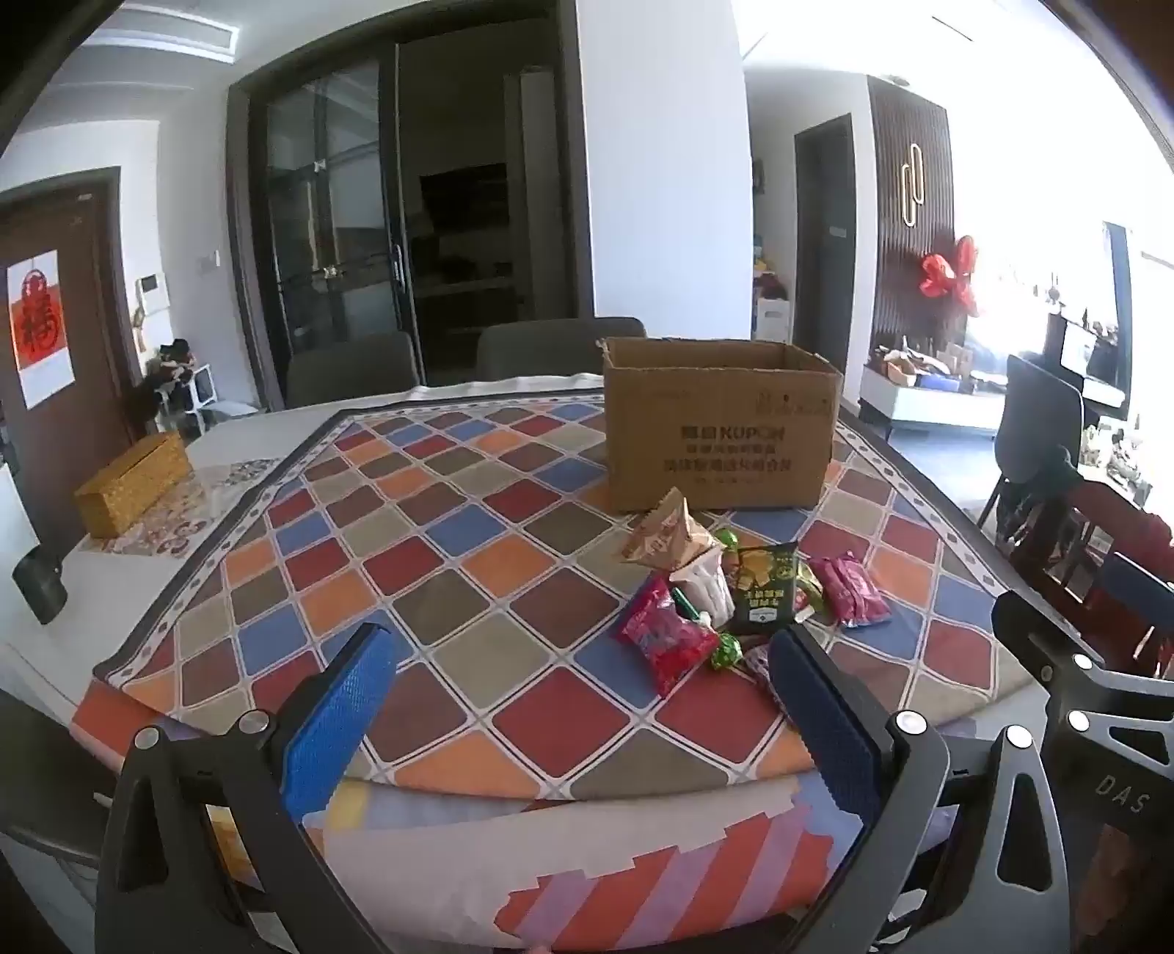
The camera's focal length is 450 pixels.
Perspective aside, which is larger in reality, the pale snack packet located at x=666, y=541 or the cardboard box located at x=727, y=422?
The cardboard box.

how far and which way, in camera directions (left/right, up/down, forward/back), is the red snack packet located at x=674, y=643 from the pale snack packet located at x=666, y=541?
Right: 0.1 centimeters, down: 6.3 centimeters and back: 3.3 centimeters.

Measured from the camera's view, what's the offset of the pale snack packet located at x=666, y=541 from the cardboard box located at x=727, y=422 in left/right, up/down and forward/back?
Left: 7.5 centimeters, down: 10.0 centimeters and back: 8.6 centimeters.

